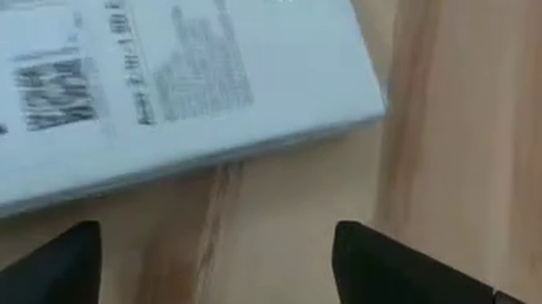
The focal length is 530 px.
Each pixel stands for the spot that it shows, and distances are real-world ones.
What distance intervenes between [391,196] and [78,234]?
8.5 centimetres

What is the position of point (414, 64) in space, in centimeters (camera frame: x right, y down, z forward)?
(4.0, -2.5, 15.9)

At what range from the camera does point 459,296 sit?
0.077 meters

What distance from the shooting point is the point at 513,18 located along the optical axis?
0.590ft

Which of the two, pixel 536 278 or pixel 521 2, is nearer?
pixel 536 278

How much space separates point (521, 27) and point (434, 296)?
0.131 meters

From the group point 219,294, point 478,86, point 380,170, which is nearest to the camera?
point 219,294

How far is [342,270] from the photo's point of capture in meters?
0.106

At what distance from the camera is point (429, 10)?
0.545 feet

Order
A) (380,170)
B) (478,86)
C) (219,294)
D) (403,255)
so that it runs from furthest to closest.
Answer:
1. (478,86)
2. (380,170)
3. (219,294)
4. (403,255)

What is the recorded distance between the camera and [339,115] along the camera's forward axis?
0.120m

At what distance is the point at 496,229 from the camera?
15.9 centimetres

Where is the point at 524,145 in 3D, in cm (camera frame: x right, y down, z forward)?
(7.3, -0.2, 17.0)

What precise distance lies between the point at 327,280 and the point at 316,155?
0.102ft

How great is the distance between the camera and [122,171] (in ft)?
0.322

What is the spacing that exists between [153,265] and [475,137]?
10.0 cm

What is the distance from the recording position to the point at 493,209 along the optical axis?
160mm

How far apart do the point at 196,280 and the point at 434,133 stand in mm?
80

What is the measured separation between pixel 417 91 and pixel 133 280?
9.5 centimetres

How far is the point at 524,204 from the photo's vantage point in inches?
6.51

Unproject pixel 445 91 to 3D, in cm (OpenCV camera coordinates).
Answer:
(4.9, -1.7, 16.2)

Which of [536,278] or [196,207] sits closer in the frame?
[196,207]

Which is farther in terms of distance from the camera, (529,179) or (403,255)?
(529,179)
